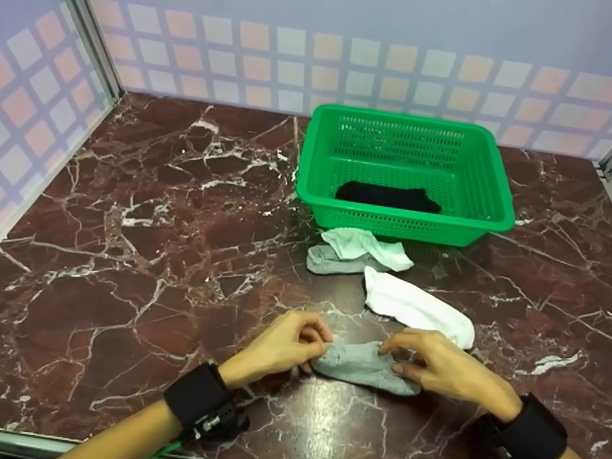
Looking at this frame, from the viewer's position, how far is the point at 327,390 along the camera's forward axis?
485mm

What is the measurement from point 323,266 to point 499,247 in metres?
0.334

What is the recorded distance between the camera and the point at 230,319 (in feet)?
1.790

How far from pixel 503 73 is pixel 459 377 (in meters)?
0.645

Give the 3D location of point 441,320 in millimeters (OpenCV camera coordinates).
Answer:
(207, 140, 540)

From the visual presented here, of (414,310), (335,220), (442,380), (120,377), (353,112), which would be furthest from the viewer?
(353,112)

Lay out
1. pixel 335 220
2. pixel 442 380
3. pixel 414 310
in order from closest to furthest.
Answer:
pixel 442 380
pixel 414 310
pixel 335 220

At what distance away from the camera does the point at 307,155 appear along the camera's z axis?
626 mm

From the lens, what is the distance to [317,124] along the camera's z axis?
67.8cm

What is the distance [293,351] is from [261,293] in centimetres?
15.8

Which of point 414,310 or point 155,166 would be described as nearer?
point 414,310

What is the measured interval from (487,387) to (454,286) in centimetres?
22.5

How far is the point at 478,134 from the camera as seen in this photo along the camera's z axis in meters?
0.693

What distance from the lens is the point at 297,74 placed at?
0.829m

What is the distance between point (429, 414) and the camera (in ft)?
1.540

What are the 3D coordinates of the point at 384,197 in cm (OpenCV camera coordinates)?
(14.7, -6.0, 67.3)

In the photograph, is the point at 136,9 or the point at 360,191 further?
the point at 136,9

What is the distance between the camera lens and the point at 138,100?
870mm

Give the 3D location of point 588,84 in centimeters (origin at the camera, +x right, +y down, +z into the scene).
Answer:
(58.1, -29.9, 72.4)

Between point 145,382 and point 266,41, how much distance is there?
0.677m

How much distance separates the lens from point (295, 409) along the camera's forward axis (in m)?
0.472

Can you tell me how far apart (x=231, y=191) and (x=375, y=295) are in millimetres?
340

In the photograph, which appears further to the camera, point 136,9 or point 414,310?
point 136,9
